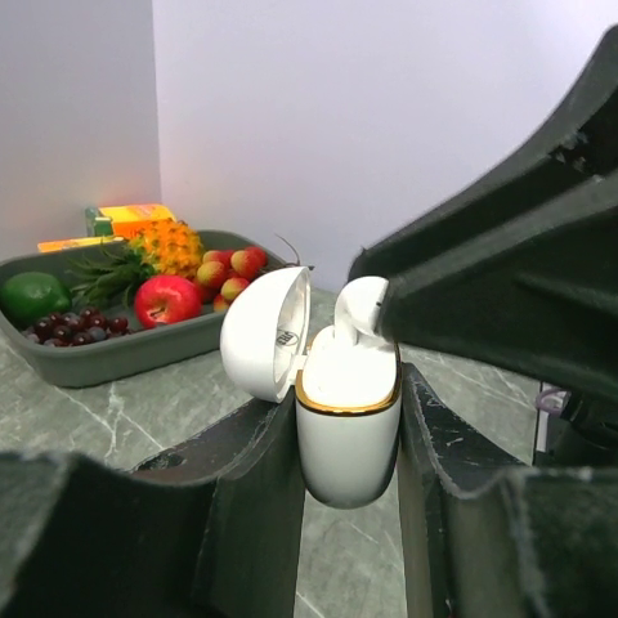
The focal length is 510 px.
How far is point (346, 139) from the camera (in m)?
0.756
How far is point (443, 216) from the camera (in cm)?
14.0
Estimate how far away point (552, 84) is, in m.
0.636
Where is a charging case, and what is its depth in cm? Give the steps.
Pixel: (348, 383)
Opposite edges: (256, 281), (391, 473)
Size in pixels = sqrt((391 - 256)^2 + (473 - 281)^2) = 235 px
Physical size: about 5.3 cm
Depth = focal length * physical size / size in pixels = 510 * 5.3 / 235 = 11.5 cm
